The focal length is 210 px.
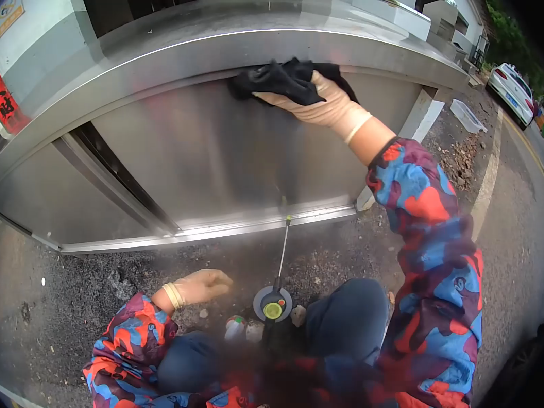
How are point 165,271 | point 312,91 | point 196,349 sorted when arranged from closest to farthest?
point 312,91 < point 196,349 < point 165,271

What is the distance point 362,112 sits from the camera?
27.0cm

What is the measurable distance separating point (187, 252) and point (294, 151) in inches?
24.58

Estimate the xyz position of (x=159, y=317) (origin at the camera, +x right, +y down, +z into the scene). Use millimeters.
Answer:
(-184, 193, 272)

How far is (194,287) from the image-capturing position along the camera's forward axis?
0.34 meters

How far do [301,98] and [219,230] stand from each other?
1.915 ft

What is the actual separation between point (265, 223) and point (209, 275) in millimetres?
361

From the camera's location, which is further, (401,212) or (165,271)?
(165,271)

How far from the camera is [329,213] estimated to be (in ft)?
2.39

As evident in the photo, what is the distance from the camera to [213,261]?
0.83 metres

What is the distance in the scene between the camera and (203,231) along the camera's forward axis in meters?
0.69

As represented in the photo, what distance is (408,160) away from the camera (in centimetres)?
22.8

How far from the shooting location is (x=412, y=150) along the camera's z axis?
221mm

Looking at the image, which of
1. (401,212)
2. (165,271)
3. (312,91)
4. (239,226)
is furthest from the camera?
(165,271)

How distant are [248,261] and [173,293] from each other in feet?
1.73

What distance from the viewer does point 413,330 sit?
145mm

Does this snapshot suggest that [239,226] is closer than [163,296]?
No

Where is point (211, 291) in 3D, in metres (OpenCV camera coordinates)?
(-0.115, 0.171, 0.368)

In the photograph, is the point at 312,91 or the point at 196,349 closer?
the point at 312,91

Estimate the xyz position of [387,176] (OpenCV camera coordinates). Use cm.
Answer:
(15.6, -3.6, 24.8)

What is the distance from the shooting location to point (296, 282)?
2.614 ft

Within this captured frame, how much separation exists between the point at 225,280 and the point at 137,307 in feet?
0.66

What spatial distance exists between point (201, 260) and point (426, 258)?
32.57 inches
